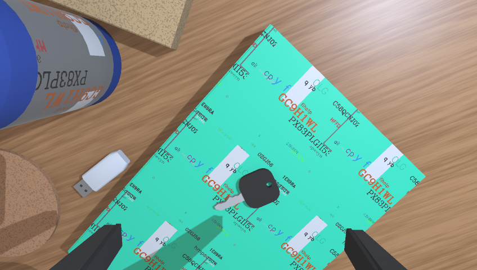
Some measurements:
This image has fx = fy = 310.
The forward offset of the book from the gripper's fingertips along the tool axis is 4in.
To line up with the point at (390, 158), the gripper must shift right.
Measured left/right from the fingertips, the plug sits 4in left.
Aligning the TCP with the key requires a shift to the right.
